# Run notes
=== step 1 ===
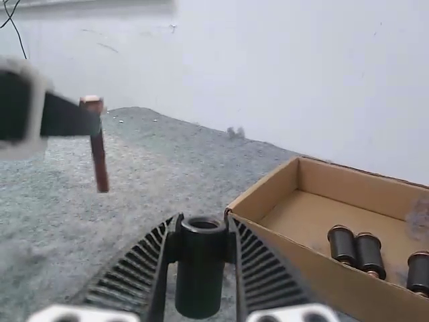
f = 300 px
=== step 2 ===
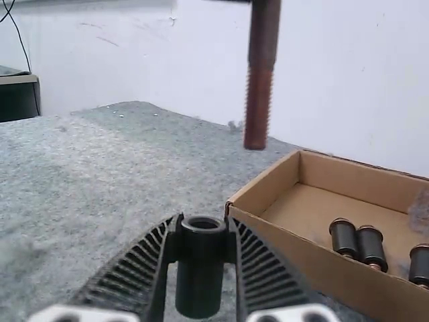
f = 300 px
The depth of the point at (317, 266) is 0.207 m.
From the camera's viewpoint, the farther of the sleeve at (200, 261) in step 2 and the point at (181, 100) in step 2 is the point at (181, 100) in step 2.
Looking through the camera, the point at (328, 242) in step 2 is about 0.266 m away.
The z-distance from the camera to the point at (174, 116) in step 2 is 0.635 m.
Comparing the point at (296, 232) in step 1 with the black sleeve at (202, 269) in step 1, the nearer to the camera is the black sleeve at (202, 269) in step 1.
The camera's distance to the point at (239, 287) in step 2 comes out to 0.088 m.
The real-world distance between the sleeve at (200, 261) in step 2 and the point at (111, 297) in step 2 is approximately 0.046 m.
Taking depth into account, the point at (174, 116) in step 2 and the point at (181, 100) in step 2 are 0.038 m apart.
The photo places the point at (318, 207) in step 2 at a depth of 0.318 m.
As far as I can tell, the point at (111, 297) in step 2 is 0.081 m from the camera.
